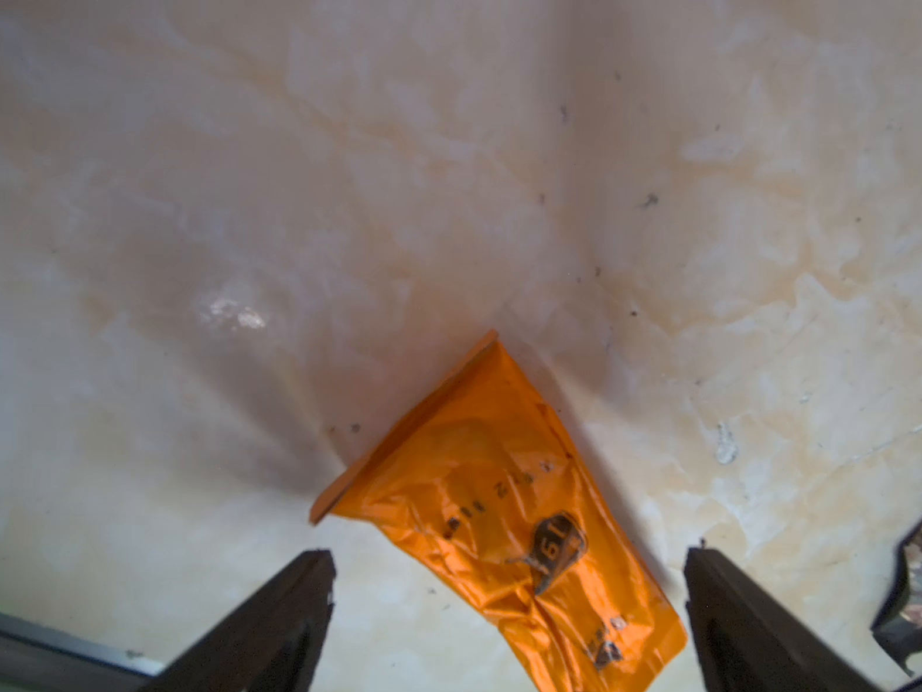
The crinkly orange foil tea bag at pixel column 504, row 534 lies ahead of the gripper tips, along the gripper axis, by 10 millimetres.
